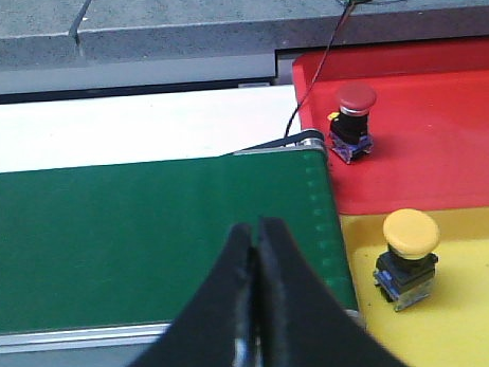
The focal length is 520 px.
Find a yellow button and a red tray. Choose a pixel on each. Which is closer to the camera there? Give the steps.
Yellow button: at (411, 232), depth: about 35.6 cm
Red tray: at (482, 122), depth: about 54.9 cm
Compare the depths: 35.6 < 54.9
Answer: yellow button
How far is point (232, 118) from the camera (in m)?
0.587
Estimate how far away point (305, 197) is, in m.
0.396
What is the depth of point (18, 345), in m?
0.332
